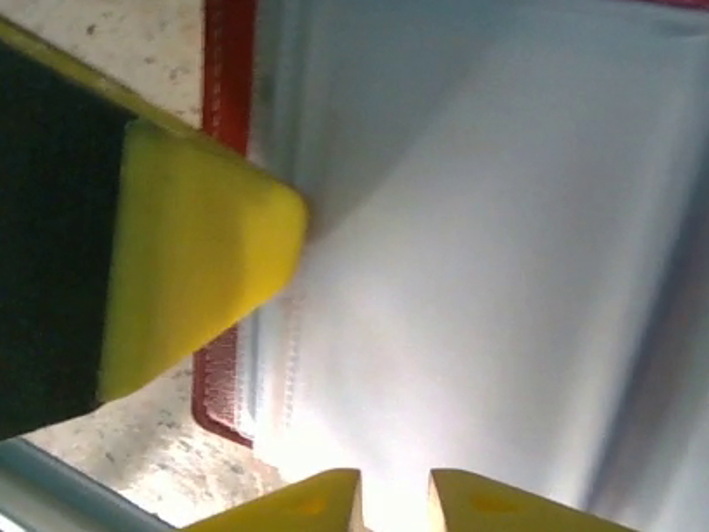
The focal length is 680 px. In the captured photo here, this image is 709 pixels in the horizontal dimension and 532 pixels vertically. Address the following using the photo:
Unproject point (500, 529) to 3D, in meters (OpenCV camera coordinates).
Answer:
(0.016, 0.028, 0.072)

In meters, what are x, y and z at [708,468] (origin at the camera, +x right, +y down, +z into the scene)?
(0.054, 0.031, 0.100)

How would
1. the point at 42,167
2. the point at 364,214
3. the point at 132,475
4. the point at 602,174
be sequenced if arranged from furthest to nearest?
the point at 132,475 > the point at 364,214 > the point at 602,174 > the point at 42,167

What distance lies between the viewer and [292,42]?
0.113m

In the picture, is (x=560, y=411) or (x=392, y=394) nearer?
(x=560, y=411)

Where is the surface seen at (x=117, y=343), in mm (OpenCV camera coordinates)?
(-28, 9, 83)

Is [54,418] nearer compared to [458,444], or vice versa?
[54,418]

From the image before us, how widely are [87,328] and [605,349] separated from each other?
0.073m

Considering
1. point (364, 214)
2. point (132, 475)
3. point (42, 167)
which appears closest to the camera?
point (42, 167)

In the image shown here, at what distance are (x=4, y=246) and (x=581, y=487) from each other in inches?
3.74

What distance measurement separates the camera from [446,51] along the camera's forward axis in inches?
3.90

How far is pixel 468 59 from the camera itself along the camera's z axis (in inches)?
3.85

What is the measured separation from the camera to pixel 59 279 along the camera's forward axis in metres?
0.077

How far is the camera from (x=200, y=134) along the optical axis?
101 mm

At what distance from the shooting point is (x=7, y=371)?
0.257 ft

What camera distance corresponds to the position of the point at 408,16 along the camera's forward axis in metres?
0.100

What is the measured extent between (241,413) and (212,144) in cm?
8.0

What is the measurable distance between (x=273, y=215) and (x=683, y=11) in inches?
2.42

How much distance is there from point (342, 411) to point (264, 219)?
0.056m

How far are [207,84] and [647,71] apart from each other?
7.6 centimetres

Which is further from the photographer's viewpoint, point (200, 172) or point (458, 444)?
point (458, 444)

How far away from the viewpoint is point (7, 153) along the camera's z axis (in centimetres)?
7.1

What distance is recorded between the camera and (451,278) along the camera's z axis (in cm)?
11.3
